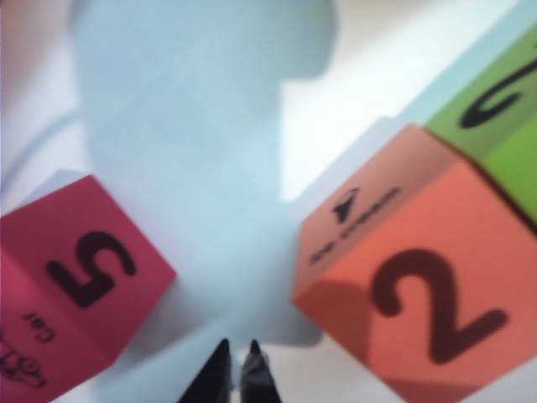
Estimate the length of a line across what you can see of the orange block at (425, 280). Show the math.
True size ~ 5.0 cm
Edge pixels: (350, 351), (508, 205)
Size in the image = sqrt((508 - 350)**2 + (351 - 205)**2) = 215 px
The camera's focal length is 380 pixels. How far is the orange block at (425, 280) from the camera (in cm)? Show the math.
Depth = focal length * true size / size in the image = 380 * 5.0 / 215 = 8.8 cm
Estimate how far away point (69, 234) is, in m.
0.119
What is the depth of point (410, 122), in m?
0.123
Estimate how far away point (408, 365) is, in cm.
9.6
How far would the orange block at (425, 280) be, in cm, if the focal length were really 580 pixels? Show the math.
Depth = focal length * true size / size in the image = 580 * 5.0 / 215 = 13.5 cm
